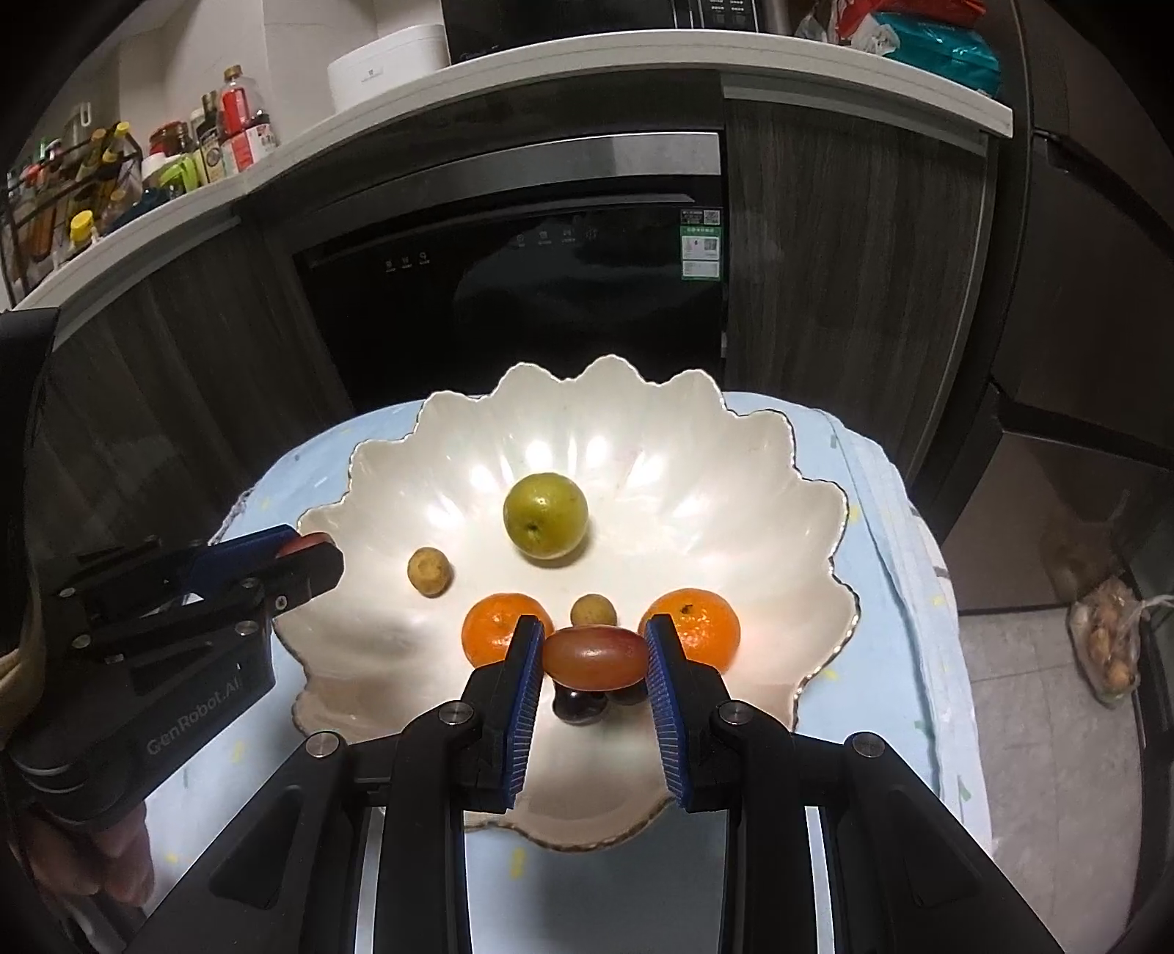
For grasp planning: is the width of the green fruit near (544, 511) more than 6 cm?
no
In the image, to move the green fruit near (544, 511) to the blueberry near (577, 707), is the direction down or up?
down
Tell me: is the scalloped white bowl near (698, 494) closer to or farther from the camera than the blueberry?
farther
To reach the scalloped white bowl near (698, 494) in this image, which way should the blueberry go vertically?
up
